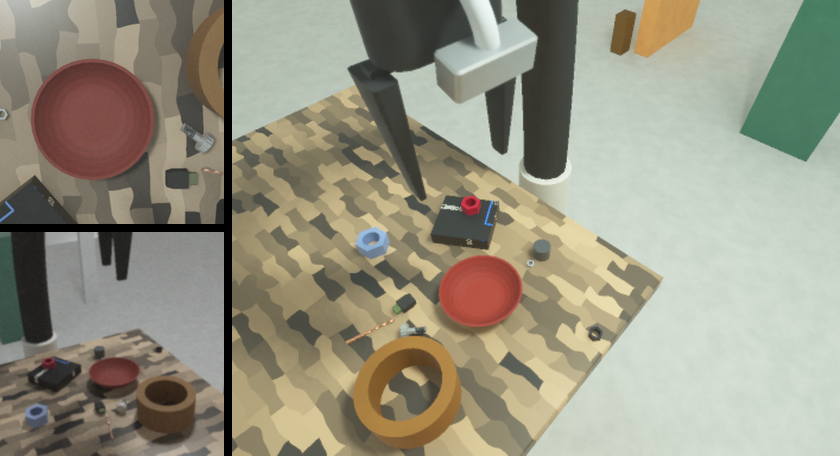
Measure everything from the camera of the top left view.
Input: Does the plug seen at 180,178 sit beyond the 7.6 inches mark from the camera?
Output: yes
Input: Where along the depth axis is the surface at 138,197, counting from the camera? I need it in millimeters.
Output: 370 millimeters
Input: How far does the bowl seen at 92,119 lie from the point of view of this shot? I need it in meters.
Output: 0.353 meters
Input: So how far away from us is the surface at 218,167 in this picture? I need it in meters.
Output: 0.367 meters
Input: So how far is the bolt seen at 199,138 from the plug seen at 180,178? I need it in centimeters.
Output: 4.2 centimeters
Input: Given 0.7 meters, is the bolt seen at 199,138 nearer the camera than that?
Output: yes
